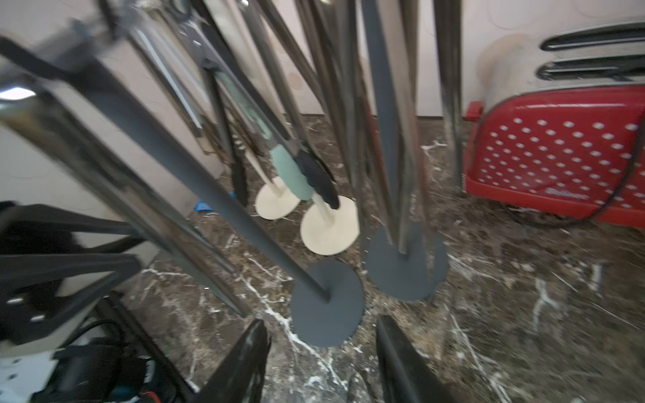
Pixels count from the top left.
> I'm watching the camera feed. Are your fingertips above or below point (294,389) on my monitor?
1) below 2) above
2) above
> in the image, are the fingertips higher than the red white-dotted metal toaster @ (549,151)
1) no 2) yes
1) no
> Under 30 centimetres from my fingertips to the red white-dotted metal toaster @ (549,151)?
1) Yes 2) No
2) No
